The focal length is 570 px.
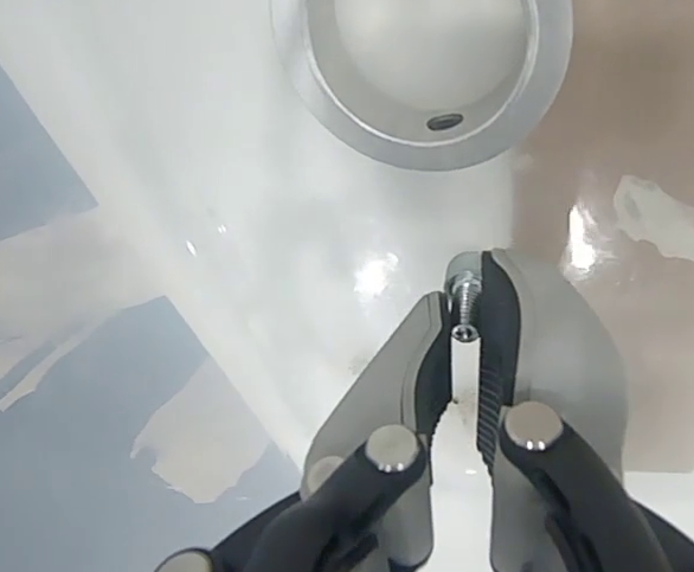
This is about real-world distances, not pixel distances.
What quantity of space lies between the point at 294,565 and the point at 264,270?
0.291 ft

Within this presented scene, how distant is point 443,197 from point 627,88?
4.3 centimetres

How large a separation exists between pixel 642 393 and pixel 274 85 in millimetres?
126

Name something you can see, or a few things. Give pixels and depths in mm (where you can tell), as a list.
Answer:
- silver metal ring (551,30)
- small silver screw (464,299): 129 mm

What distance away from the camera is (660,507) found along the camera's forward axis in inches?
7.28

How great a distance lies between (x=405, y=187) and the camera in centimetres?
12.6

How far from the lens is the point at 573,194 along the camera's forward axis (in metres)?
0.12

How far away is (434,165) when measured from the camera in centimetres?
10.6

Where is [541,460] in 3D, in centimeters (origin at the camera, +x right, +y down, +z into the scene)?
(3.0, 2.6, 8.0)

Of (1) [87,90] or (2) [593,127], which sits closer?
(2) [593,127]

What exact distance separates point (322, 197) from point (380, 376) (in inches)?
1.88

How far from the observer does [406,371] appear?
0.10 m

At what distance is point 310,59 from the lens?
4.00 inches

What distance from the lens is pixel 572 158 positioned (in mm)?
112

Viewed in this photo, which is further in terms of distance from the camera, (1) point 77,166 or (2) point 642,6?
(1) point 77,166

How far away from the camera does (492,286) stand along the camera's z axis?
4.65 inches

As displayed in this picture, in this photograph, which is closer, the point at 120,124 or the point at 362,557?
the point at 362,557

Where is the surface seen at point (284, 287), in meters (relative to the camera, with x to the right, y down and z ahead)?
(-0.014, 0.000, 0.153)
